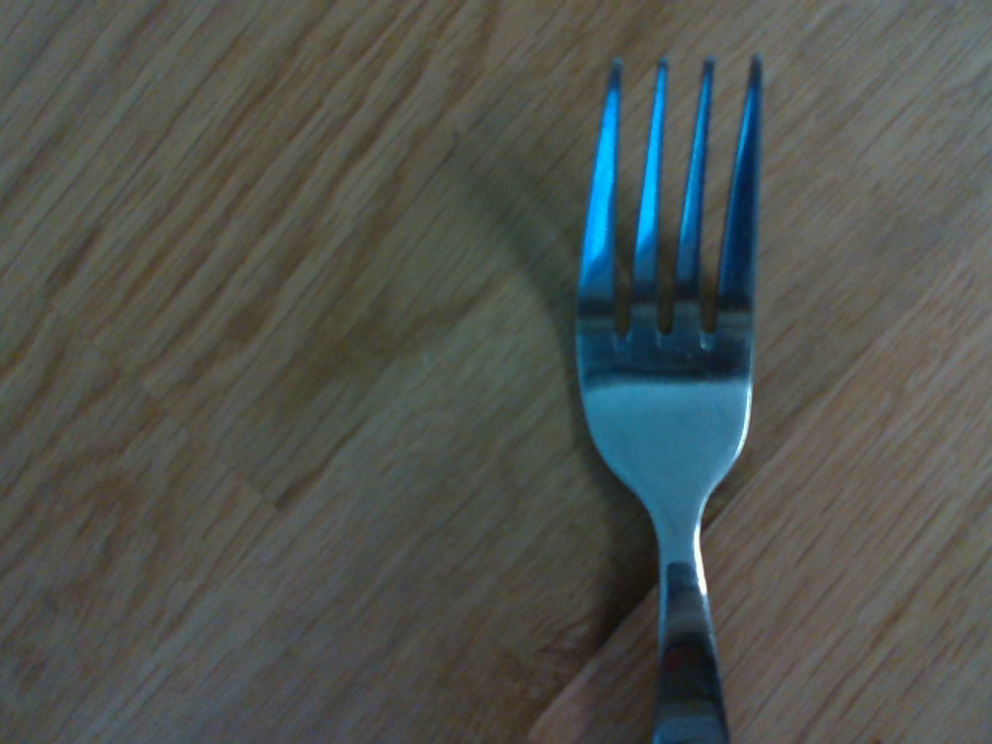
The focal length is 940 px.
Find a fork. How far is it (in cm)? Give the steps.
Pixel: (667, 396)
Endpoints: (582, 395), (749, 401)
Size in pixels = √((749 - 582)² + (401 - 395)²) = 167 px
Real size ≈ 2.5 cm
Depth = focal length · real size / size in pixels = 940 · 2.5 / 167 = 14.1 cm
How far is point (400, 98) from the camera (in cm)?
14.7
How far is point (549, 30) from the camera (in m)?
0.148
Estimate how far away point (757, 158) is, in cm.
14.4
